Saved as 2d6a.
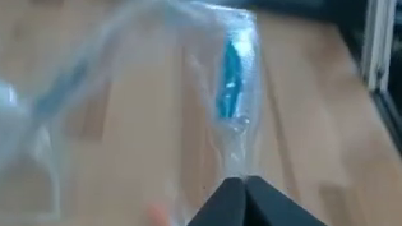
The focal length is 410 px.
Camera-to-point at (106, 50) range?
159 millimetres.
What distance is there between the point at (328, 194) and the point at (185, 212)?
103 millimetres.
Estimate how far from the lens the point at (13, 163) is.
241 millimetres.
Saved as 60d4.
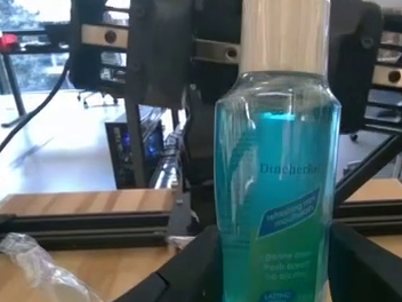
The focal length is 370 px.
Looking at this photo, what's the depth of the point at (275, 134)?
86 millimetres.
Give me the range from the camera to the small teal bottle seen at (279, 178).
86 millimetres.
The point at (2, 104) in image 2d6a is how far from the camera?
197 millimetres.
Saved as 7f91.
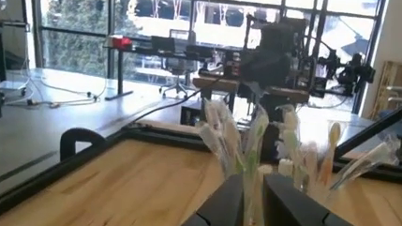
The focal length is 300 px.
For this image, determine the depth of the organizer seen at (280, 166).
469 millimetres.
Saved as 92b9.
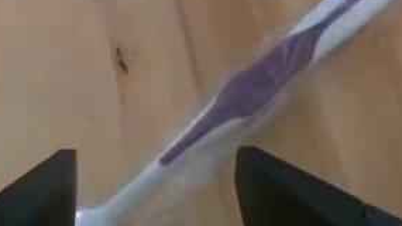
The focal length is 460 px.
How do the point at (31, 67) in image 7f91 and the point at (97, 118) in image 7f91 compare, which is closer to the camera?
The point at (97, 118) in image 7f91.
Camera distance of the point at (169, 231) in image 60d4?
546 millimetres.
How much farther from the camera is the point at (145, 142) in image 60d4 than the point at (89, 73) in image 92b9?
2079 millimetres.
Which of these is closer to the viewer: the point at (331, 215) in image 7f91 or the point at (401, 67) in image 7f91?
The point at (331, 215) in image 7f91.
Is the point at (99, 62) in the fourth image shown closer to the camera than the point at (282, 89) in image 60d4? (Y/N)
N.
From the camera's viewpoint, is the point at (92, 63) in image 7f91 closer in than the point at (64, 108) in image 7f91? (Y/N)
N.
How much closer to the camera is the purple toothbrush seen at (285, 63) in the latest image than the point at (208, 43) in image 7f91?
4169 millimetres.
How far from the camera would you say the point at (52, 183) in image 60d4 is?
2815 millimetres.
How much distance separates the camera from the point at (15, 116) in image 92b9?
158 millimetres.
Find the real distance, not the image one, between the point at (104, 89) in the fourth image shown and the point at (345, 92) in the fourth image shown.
76 millimetres.
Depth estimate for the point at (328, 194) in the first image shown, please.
281 millimetres.
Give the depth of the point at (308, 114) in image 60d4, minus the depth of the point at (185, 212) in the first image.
-162 millimetres.
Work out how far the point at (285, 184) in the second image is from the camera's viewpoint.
86 millimetres.
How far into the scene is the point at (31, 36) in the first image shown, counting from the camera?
339 millimetres.
